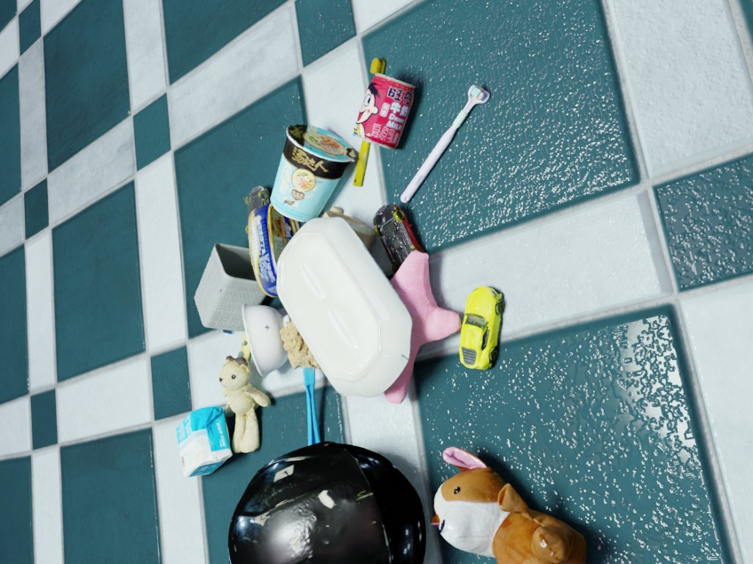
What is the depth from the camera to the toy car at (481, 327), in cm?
101.6
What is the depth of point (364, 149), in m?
1.188
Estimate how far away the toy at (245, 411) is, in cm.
130.0
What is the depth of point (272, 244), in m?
1.244
